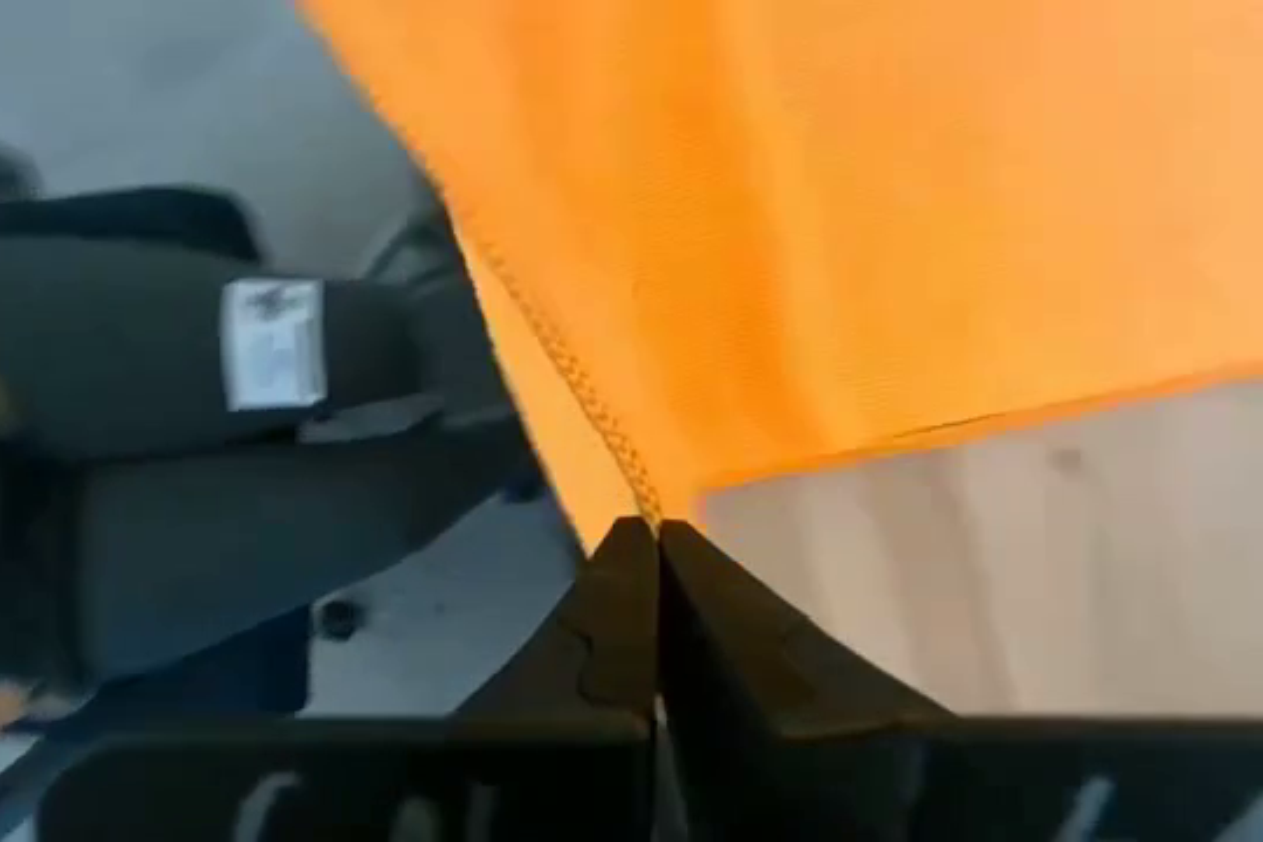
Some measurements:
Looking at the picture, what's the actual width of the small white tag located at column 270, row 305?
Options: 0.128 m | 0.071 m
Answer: 0.071 m
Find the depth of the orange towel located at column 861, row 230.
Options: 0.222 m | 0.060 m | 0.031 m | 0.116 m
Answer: 0.222 m
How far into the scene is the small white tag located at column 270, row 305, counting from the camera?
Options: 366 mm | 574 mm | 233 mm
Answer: 574 mm
